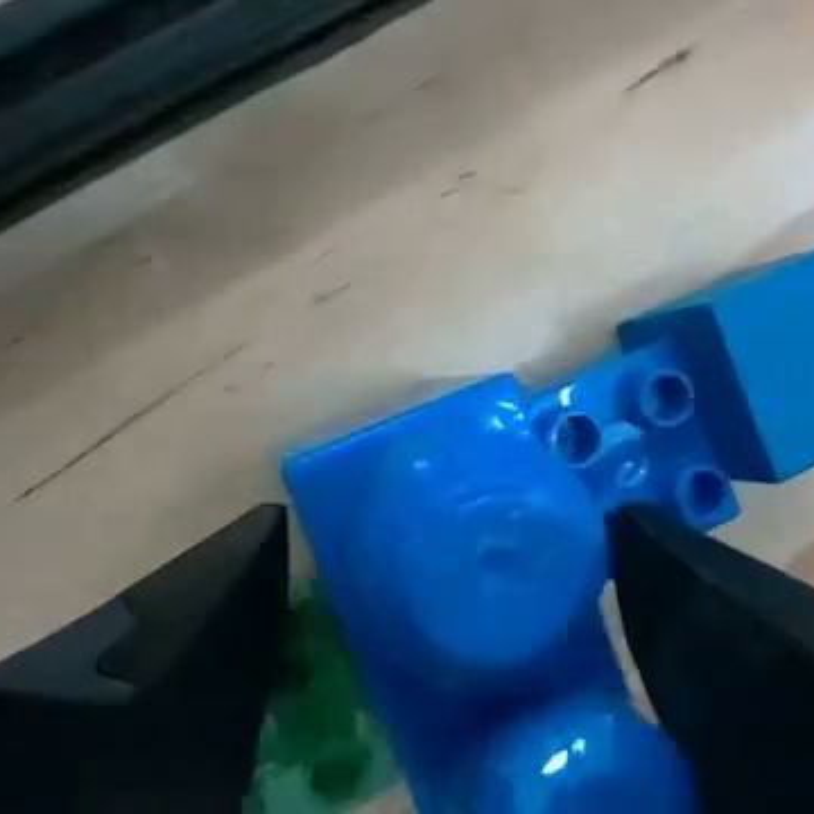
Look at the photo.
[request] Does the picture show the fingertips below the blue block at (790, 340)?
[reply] yes
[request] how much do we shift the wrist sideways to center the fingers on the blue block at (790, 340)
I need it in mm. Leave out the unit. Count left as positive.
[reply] -49
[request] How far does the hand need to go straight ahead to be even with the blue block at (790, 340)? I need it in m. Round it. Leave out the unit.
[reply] 0.01
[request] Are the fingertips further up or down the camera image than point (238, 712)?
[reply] up
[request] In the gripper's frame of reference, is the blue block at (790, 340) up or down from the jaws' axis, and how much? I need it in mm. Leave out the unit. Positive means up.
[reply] 28
